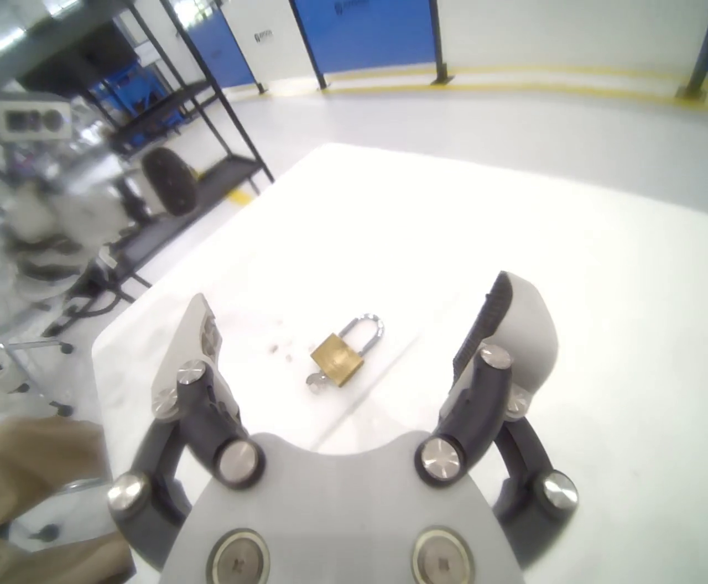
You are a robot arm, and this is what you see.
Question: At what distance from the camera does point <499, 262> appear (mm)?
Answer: The depth is 268mm.

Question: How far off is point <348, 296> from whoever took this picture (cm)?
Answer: It's roughly 30.8cm from the lens.

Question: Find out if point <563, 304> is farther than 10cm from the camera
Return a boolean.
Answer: True

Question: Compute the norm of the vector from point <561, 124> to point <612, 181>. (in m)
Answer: It comes to 0.468m.

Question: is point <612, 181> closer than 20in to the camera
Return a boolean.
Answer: False

